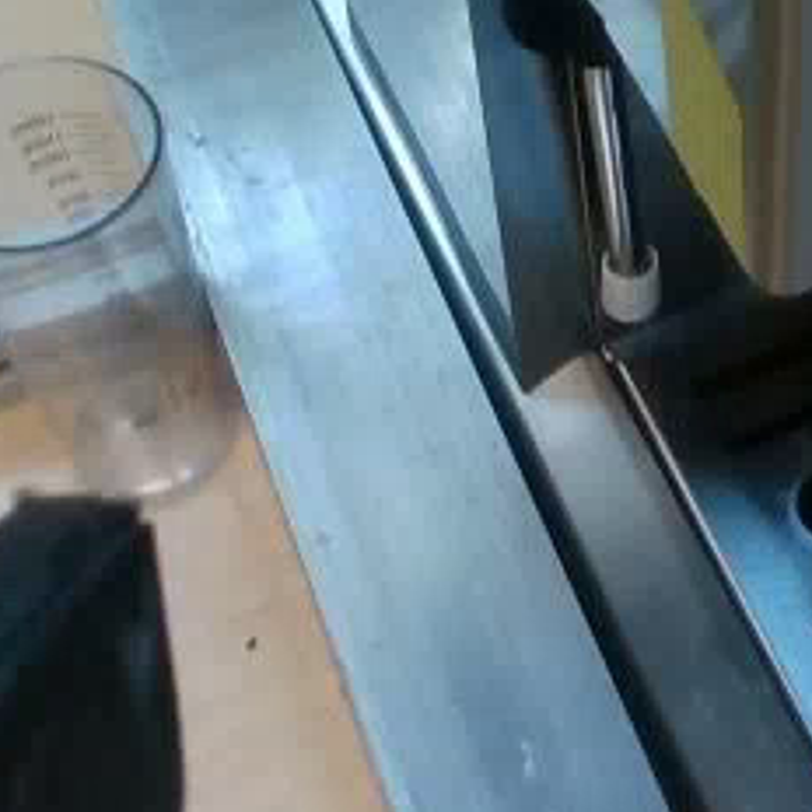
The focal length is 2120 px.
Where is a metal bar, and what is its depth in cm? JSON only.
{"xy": [519, 789], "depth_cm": 42.1}
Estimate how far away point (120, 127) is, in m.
0.466
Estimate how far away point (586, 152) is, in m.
0.421
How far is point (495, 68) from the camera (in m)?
0.407
